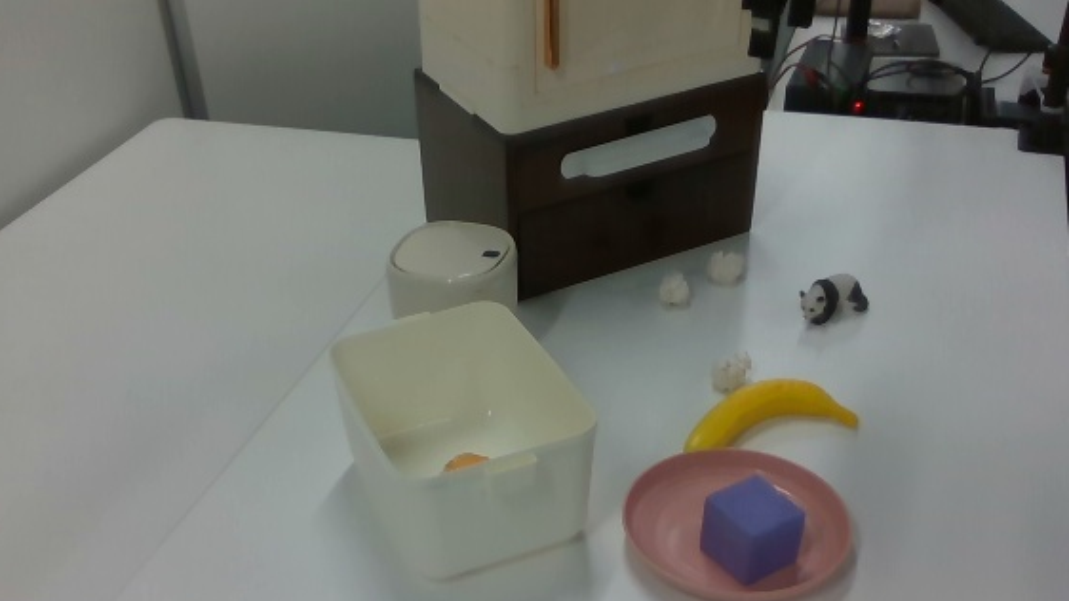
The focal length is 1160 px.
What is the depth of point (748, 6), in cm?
95.5
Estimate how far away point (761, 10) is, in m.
0.95
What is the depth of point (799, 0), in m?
1.05
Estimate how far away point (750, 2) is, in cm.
95.4
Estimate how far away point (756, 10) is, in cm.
95.3
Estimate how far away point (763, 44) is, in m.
0.98
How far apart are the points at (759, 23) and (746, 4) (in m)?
0.03
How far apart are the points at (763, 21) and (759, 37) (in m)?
0.01
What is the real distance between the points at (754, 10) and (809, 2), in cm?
12.0
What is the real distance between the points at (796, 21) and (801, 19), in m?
0.006
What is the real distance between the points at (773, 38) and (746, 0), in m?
0.05
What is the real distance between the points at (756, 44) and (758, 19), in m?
0.02
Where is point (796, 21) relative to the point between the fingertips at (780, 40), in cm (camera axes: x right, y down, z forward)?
2.2, -2.6, 2.8
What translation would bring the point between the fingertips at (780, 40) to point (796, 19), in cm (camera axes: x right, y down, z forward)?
2.1, -2.8, 2.7
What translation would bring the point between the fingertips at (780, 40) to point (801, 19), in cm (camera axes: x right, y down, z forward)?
2.6, -2.7, 2.4
